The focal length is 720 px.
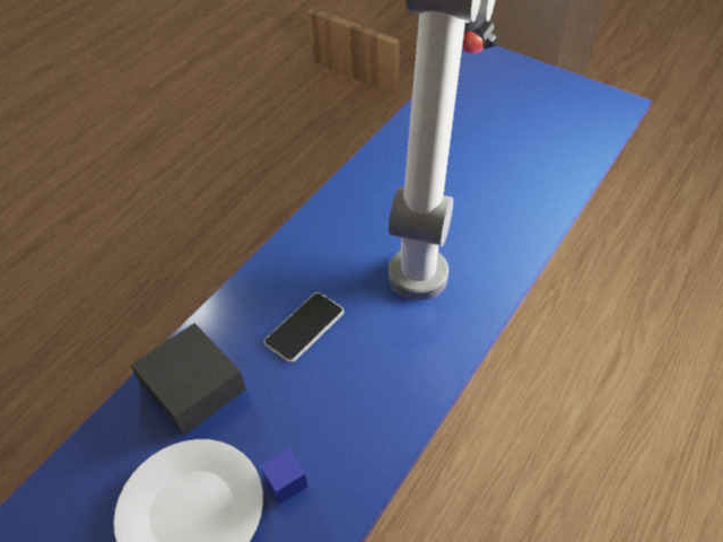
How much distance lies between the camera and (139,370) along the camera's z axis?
4.260 ft

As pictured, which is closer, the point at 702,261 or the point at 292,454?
the point at 292,454

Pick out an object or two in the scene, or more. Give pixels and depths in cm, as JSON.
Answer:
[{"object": "plate", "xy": [191, 496], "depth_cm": 121.5}, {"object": "phone", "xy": [303, 328], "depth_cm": 141.9}, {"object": "box", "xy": [189, 377], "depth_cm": 128.6}, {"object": "cube", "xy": [284, 475], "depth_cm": 117.8}]

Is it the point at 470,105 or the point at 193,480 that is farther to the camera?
the point at 470,105

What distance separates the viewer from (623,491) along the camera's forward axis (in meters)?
2.042

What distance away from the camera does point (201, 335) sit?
4.402 ft

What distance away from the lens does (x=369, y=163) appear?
1.728m

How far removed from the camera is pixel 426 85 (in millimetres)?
1159

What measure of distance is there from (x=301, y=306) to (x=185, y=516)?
45.1cm

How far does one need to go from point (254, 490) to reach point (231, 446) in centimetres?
9.2

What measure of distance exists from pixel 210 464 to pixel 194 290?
1.379 metres

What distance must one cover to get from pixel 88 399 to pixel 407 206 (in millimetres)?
1450

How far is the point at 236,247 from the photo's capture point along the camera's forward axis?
8.796 ft

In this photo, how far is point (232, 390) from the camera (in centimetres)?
131.0

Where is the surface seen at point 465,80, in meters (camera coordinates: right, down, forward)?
(0.281, -0.512, 1.926)

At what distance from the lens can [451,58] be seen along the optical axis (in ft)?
3.709

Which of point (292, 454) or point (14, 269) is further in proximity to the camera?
point (14, 269)

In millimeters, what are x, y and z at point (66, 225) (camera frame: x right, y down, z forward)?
(-1110, -173, 2778)
